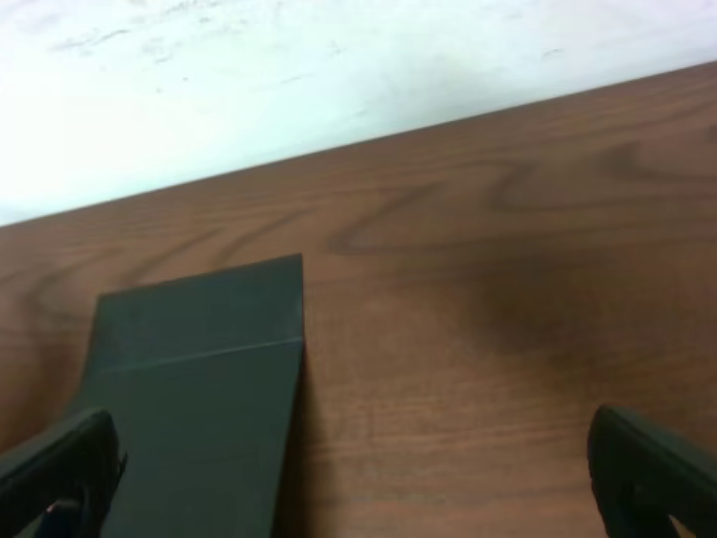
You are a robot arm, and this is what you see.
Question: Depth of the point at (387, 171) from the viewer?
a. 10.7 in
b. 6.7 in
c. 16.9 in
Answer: c

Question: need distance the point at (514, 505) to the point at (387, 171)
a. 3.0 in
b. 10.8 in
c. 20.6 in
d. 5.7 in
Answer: b

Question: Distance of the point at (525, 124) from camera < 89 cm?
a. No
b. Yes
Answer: b

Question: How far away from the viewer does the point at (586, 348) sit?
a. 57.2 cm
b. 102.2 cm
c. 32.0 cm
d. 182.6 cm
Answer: c

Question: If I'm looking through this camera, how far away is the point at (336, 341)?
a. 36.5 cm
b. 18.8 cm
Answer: a

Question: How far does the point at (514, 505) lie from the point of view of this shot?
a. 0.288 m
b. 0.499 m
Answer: a

